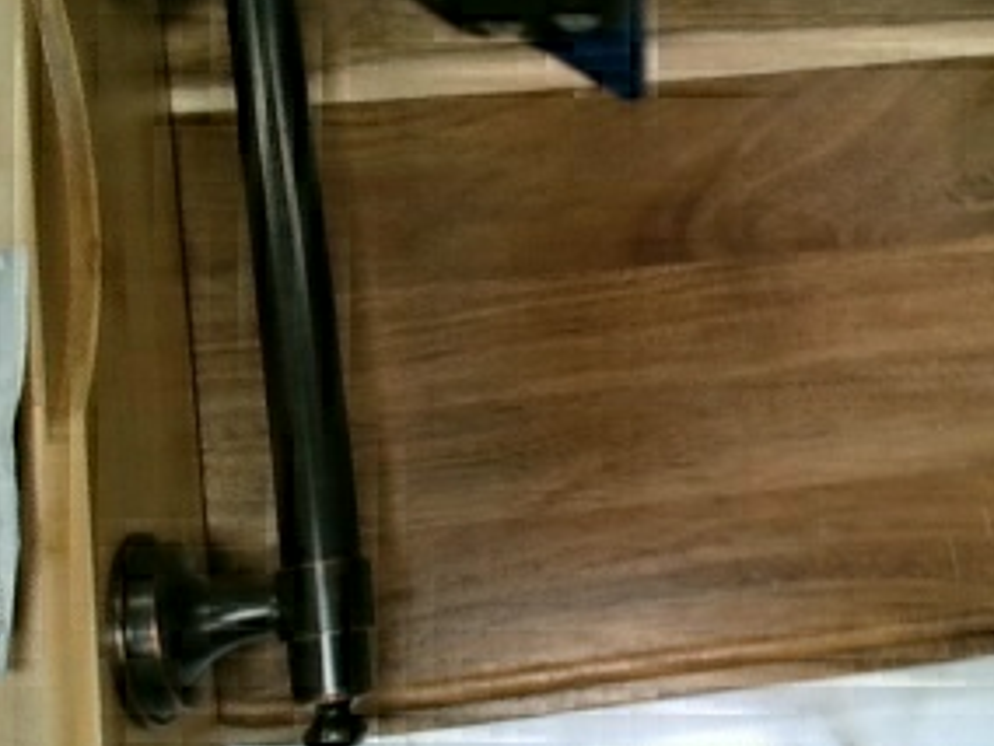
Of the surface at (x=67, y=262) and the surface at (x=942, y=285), the surface at (x=942, y=285) is lower.
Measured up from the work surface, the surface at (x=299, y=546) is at 3.1 inches.
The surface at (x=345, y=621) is 3.1 inches above the work surface.
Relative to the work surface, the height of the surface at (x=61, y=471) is 4.1 inches.
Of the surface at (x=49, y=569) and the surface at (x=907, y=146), the surface at (x=907, y=146) is lower.
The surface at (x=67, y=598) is 4.1 inches above the work surface.
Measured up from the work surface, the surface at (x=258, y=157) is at 3.0 inches.
